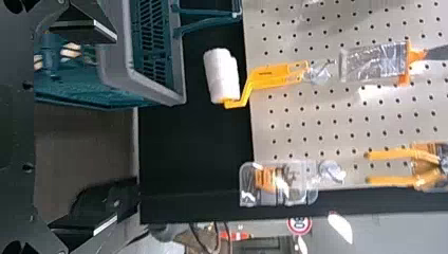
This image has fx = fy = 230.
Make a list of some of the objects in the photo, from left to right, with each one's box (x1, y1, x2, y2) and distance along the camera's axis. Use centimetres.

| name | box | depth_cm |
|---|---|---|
| teal plastic basket | [35, 0, 174, 110] | 22.5 |
| white paint roller | [203, 49, 240, 104] | 35.3 |
| clear plastic package | [240, 161, 307, 207] | 34.7 |
| clear plastic package | [303, 60, 336, 86] | 43.7 |
| clear plastic package | [318, 160, 347, 184] | 40.1 |
| clear plastic package | [339, 42, 407, 83] | 34.3 |
| yellow-handled pliers | [365, 143, 448, 190] | 34.1 |

